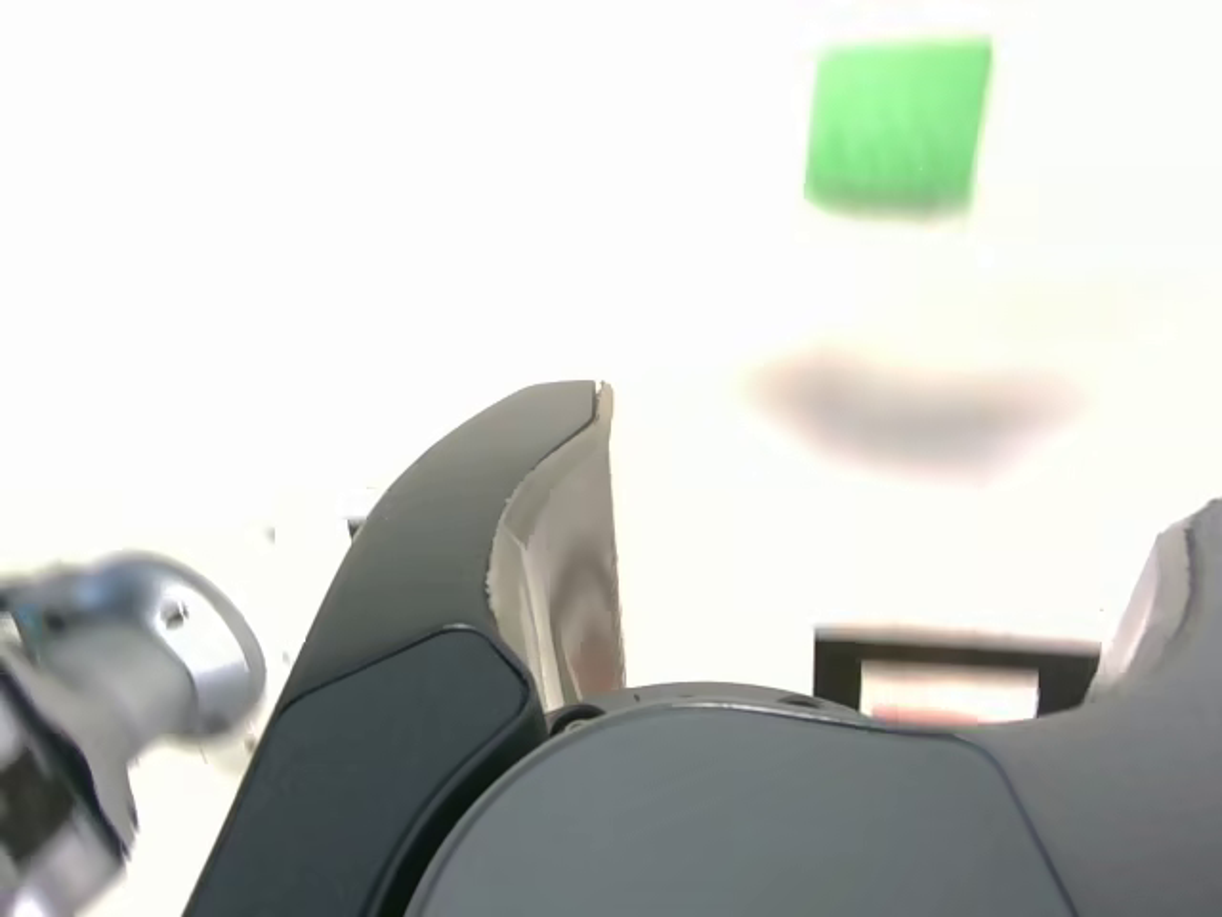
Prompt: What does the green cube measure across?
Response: 4.7 cm

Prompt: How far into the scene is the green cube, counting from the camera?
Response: 21.3 cm

